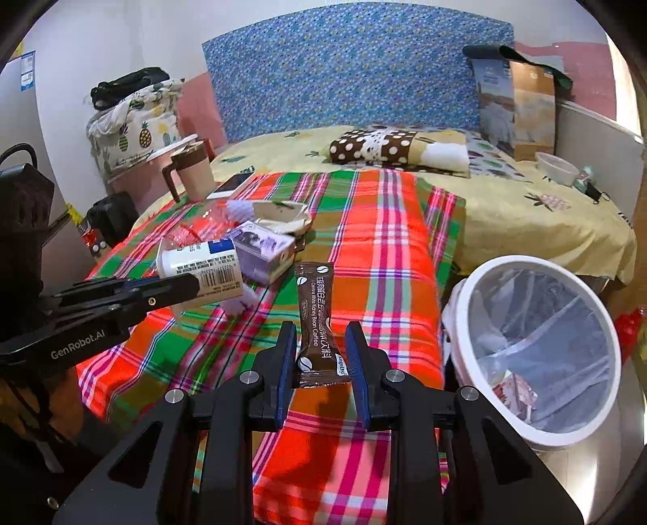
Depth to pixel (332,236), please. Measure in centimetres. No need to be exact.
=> Approximately 33 centimeters.
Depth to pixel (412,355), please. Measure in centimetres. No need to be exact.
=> Approximately 19 centimeters.
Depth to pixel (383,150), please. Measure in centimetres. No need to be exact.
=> Approximately 72 centimeters.
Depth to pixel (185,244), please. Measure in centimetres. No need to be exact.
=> Approximately 29 centimeters.
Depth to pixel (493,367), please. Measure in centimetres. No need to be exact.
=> Approximately 29 centimeters.
